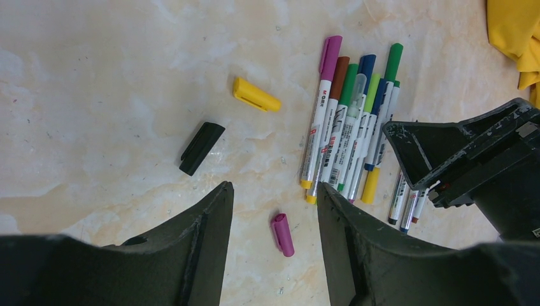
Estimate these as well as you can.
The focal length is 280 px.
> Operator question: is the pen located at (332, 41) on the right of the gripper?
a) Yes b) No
a
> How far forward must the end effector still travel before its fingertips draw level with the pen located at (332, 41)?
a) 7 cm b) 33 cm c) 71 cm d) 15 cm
d
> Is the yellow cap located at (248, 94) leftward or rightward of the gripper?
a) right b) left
b
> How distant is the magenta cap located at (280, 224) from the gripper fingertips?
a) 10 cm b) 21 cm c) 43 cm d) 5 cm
a
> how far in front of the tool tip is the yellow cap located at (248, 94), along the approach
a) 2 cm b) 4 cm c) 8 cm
c
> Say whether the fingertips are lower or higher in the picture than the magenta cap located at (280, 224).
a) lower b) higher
b
